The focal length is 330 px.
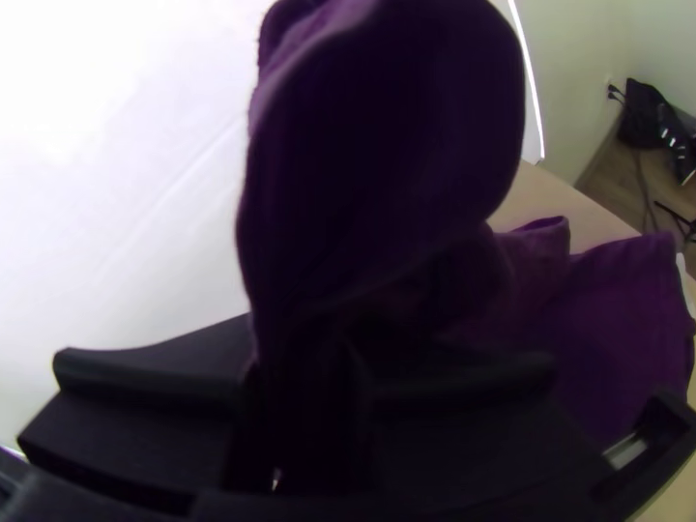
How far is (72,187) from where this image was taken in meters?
0.304

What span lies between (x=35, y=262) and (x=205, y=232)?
279 millimetres

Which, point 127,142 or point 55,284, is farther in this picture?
point 55,284

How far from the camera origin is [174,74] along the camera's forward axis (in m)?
0.295

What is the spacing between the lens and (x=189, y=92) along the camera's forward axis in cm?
31.7

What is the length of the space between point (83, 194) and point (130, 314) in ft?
0.747

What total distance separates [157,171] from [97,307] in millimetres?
263

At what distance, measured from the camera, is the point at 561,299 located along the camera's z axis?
0.787 ft

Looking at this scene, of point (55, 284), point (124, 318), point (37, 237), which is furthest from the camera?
point (124, 318)

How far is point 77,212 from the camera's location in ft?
1.065

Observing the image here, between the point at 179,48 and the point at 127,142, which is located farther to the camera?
the point at 127,142

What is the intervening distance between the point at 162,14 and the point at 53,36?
13.6 centimetres

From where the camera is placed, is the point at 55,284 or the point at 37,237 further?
the point at 55,284

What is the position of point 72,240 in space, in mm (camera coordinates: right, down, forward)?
(-376, -17, 340)

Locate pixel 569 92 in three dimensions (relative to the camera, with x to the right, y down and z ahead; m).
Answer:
(0.671, -0.455, 0.716)

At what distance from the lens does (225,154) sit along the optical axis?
0.388m

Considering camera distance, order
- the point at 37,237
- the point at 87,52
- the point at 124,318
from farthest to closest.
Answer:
the point at 124,318 > the point at 37,237 > the point at 87,52

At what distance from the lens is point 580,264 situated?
0.243m

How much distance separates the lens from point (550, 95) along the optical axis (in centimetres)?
67.3

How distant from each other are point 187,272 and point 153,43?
1.095 ft

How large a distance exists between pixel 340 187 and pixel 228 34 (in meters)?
0.359

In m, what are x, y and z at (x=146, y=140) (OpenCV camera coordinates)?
(-0.240, -0.140, 0.325)

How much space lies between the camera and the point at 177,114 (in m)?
0.326
